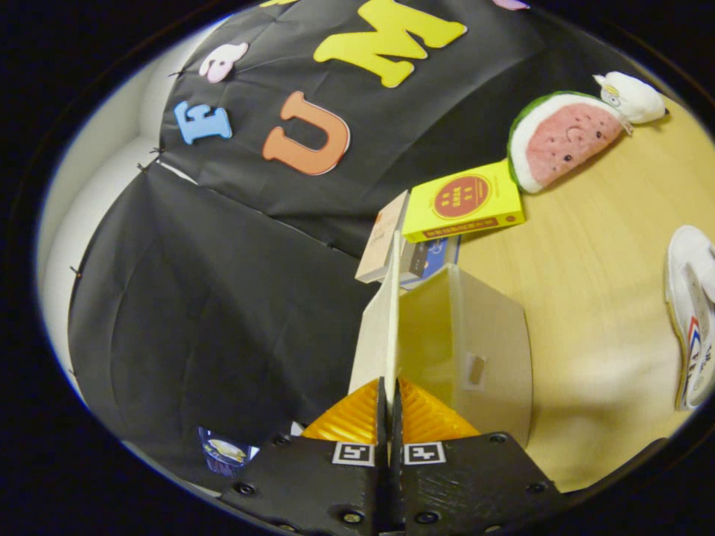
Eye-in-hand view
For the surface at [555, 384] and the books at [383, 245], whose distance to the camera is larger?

books at [383, 245]

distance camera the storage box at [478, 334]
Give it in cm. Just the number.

20.5

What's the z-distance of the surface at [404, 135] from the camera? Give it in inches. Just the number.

23.5

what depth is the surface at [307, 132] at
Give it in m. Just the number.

0.673

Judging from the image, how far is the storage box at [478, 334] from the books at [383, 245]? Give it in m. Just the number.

0.447

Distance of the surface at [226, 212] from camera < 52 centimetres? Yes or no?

No

